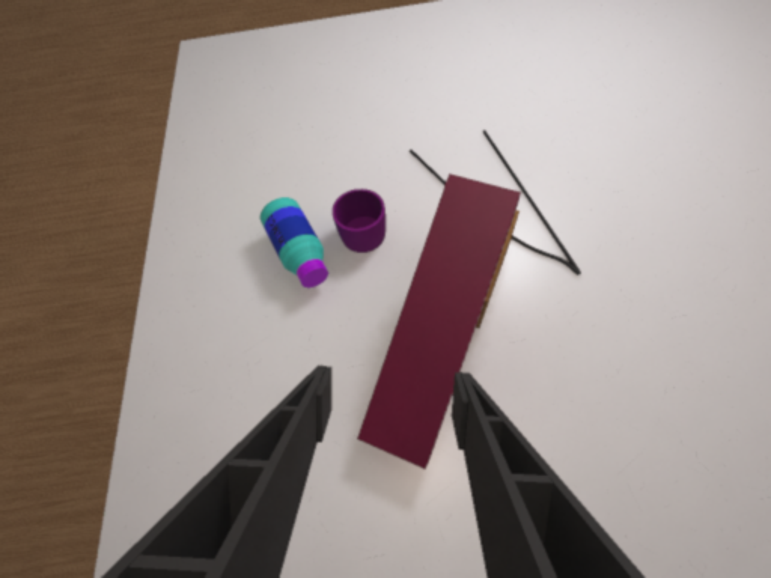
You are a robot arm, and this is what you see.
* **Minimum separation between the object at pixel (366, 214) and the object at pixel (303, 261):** 22 mm
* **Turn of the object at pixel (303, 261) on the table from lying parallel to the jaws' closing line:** 59 deg
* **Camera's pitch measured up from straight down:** 29 deg
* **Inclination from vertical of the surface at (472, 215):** 65 deg
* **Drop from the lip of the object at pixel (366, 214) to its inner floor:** 42 mm
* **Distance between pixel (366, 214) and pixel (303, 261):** 104 mm
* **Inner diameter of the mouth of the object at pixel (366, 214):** 50 mm
